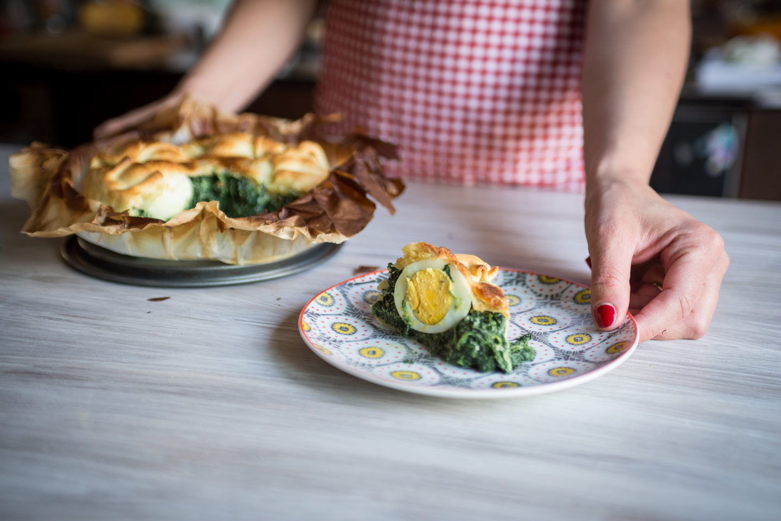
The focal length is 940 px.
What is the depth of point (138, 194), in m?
0.684
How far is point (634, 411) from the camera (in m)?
0.523
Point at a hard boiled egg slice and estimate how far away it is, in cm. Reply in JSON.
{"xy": [432, 295], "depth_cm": 56.4}
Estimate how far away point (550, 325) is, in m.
0.596
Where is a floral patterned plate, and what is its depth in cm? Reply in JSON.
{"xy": [434, 377], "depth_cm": 53.1}
